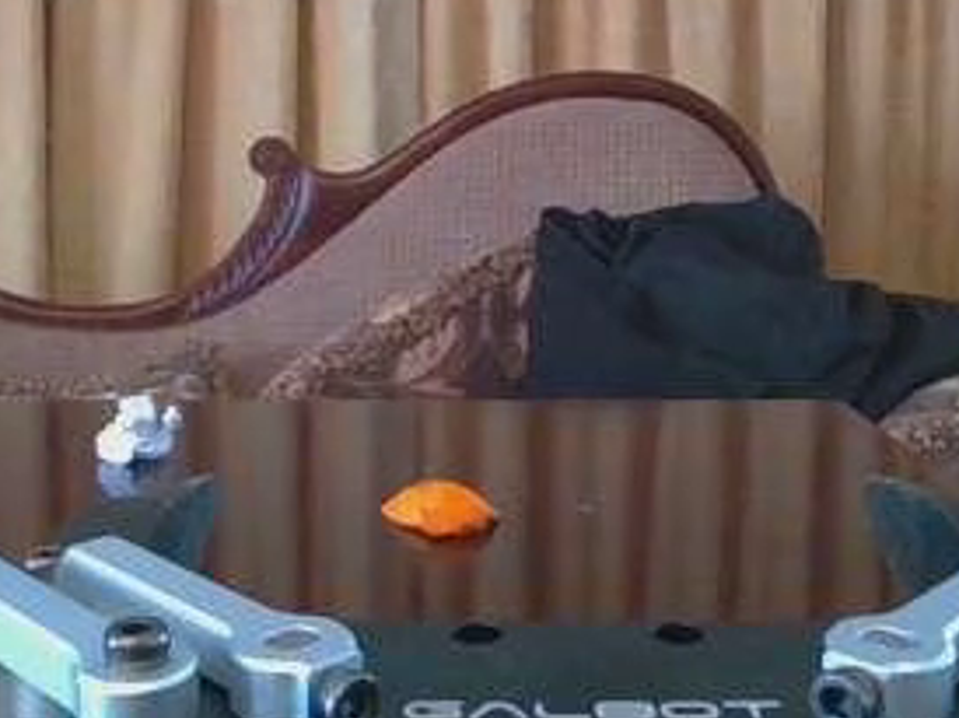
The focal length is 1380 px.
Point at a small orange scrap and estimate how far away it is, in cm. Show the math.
Location: (428, 509)
Endpoints: (383, 509), (495, 509)
Span in pixels = 495 - 383 = 112 px
Physical span ≈ 5.7 cm
Distance = focal length × physical span / span in pixels = 1380 × 5.7 / 112 = 70.2 cm
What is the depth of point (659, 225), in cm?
163.6
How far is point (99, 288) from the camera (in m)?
2.650
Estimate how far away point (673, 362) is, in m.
1.431
